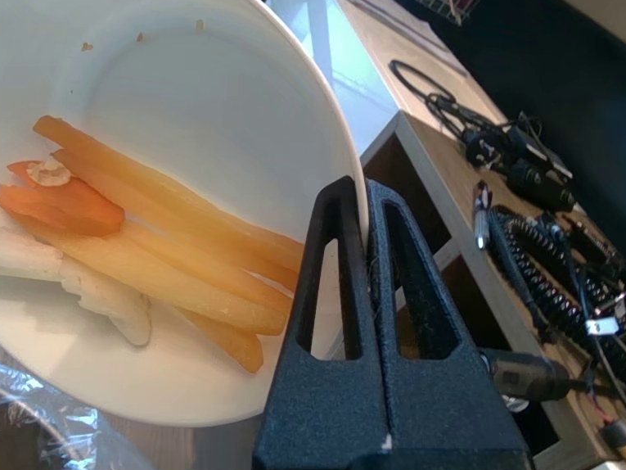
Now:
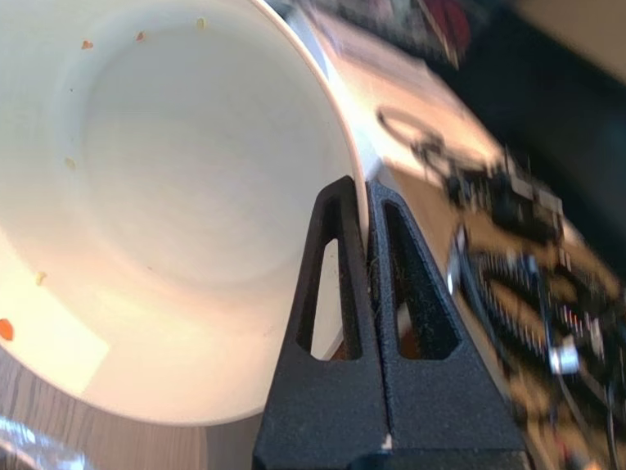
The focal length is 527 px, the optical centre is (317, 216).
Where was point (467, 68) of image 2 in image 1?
[470, 25]
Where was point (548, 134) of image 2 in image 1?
[551, 101]
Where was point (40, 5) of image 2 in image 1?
moved
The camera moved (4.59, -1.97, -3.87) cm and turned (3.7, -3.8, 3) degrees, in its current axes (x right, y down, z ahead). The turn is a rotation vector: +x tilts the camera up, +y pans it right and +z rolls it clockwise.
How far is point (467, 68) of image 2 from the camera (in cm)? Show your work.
Match in image 1: (470, 25)
Lens distortion: small
Without the rotation = (470, 25) rotated by (-3.7, 3.8, -3) degrees = (495, 51)
Shift in x = 495 - 467 = 28 px
Pixels from centre = 495 - 317 = 178 px
Depth = (focal length * move right - pixels from centre * move ahead) / shift = (527 * 4.59 - 178 * (-3.87)) / 28 = (2418.93 - (-688.86)) / 28 = 3107.79 / 28 = 111.0 cm
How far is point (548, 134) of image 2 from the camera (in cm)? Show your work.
Match in image 1: (551, 101)
Lens distortion: small
Without the rotation = (551, 101) rotated by (-3.7, 3.8, -3) degrees = (585, 120)
Shift in x = 585 - 548 = 37 px
Pixels from centre = 585 - 317 = 268 px
Depth = (focal length * move right - pixels from centre * move ahead) / shift = (527 * 4.59 - 268 * (-3.87)) / 37 = (2418.93 - (-1037.16)) / 37 = 3456.09 / 37 = 93.4 cm
